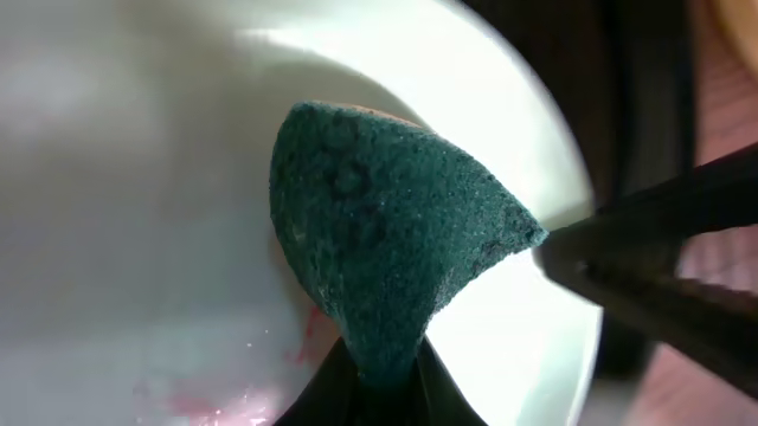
The physical width of the sponge comes out to 5.5 cm.
The camera depth at the sponge is 7.7 cm.
